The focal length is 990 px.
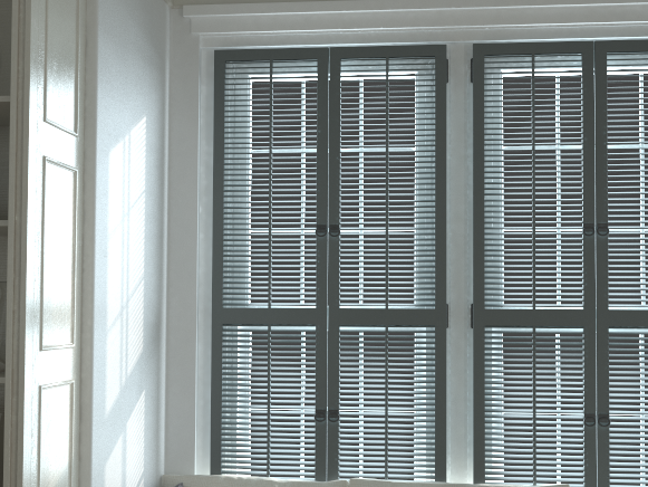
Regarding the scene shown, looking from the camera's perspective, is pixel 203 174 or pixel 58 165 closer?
pixel 58 165

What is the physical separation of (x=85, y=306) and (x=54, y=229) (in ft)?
0.99

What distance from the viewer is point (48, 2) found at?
2665 mm

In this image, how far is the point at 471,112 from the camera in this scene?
12.0 feet

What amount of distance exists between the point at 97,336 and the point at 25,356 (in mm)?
440

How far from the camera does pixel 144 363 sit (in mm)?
3402

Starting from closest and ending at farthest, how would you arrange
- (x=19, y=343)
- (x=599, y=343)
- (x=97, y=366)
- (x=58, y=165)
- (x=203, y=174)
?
(x=19, y=343), (x=58, y=165), (x=97, y=366), (x=599, y=343), (x=203, y=174)

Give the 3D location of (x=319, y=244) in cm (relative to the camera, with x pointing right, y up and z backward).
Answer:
(-2, 0, -362)

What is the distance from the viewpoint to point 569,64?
363cm

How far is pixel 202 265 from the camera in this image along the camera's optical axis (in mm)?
3725

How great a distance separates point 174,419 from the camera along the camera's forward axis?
3.67 meters

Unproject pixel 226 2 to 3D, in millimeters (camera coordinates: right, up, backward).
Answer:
(-364, 902, -3741)

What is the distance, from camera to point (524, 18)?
3609 mm

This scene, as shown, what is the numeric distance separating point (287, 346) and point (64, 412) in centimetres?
104

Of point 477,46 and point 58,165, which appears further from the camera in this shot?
point 477,46

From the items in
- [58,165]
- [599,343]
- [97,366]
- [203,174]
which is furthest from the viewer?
[203,174]

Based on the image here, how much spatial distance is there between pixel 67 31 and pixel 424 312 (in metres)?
1.57

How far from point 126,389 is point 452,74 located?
1.63 m

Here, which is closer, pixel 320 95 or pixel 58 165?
pixel 58 165

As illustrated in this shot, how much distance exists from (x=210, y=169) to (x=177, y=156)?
129 millimetres

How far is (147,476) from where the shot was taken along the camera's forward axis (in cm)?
343

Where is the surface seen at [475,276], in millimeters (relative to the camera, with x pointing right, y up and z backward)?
(545, -119, -3550)

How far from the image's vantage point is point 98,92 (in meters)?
2.96
